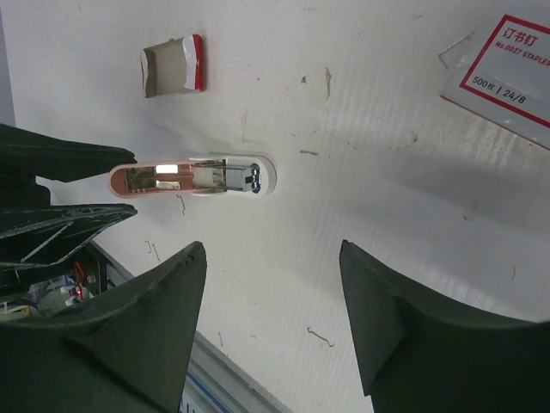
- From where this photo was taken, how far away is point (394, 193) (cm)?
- That's 17.0 cm.
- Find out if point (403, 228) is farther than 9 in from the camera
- Nope
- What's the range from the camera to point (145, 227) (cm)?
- Somewhere near 34.2 cm.
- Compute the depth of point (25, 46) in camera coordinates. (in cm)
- Looks like 47.3 cm.
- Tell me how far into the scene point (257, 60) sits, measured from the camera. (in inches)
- Roughly 8.3 in.
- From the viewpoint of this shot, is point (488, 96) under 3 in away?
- Nope
